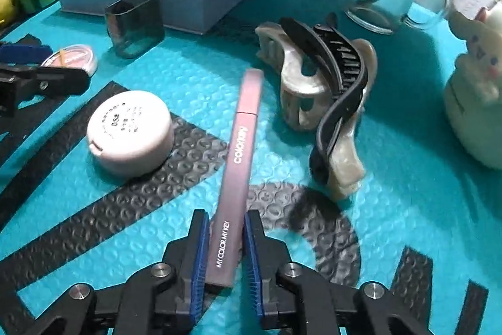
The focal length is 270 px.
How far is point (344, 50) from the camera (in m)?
0.124
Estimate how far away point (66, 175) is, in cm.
14.3
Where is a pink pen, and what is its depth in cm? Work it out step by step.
Position in the image: (238, 171)
Edges: (222, 179), (248, 183)
Span in pixels = √((248 − 222)² + (183 − 179)²) = 26 px
Real span ≈ 1.3 cm
Depth = focal length × real span / span in pixels = 270 × 1.3 / 26 = 13.5 cm
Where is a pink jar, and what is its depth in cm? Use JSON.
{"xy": [129, 138], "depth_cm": 13.2}
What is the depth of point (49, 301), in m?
0.100
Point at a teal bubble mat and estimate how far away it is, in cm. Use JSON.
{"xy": [427, 197], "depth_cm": 13.3}
